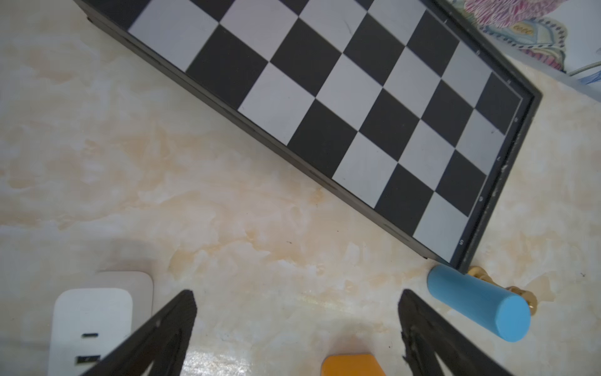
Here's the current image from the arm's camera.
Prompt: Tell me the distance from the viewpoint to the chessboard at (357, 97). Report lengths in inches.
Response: 5.7 inches.

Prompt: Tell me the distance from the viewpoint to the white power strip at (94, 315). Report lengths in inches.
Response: 4.8 inches.

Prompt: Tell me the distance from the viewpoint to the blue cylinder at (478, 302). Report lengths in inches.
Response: 5.9 inches.

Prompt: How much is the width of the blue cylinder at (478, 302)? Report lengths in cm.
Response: 2.9 centimeters.

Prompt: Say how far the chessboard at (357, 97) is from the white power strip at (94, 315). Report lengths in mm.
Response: 204 millimeters.

